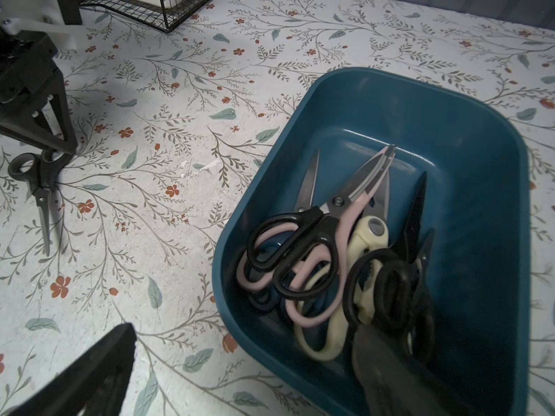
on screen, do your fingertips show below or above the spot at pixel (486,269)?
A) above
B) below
B)
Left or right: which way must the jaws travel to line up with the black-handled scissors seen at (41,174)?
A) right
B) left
B)
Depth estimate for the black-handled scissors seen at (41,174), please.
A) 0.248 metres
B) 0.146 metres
A)
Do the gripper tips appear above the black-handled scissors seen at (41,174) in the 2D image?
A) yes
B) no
B)
